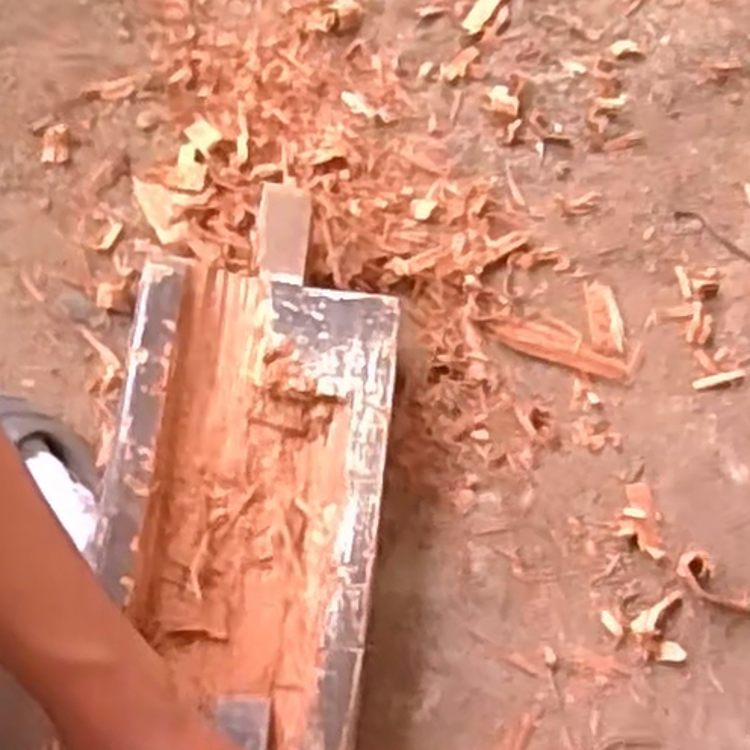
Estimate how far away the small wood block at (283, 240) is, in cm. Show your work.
Endpoints: (287, 184), (279, 282)
Real span ≈ 5.2 cm
Apparent span = √((287 − 279)² + (282 − 184)²) = 98 px
Focal length ≈ 1040 px
Distance = focal length × real span ÷ apparent span = 1040 × 5.2 ÷ 98 = 55.2 cm
